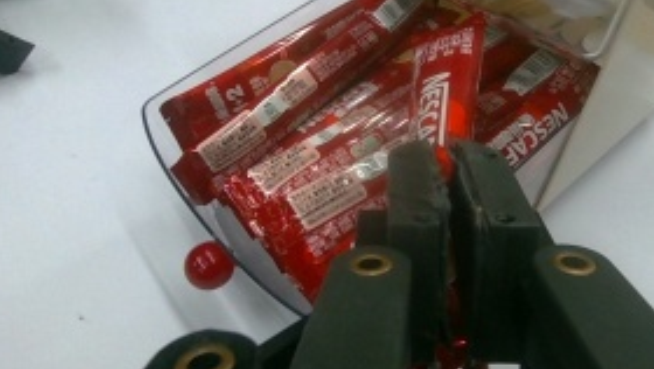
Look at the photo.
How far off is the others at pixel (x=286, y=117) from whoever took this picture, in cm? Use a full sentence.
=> The range from the camera to the others at pixel (x=286, y=117) is 20.7 centimetres.
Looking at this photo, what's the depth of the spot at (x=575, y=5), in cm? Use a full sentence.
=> Seen from the camera, the spot at (x=575, y=5) lies at a depth of 15.1 centimetres.
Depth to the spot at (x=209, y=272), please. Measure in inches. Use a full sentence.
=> In camera coordinates, the spot at (x=209, y=272) has a depth of 7.4 inches.
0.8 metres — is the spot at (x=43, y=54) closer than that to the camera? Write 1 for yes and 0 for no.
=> 1
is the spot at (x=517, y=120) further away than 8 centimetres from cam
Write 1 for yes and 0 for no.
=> 1
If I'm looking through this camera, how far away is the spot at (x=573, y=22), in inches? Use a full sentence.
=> Relative to the camera, the spot at (x=573, y=22) sits at a depth of 6.1 inches.
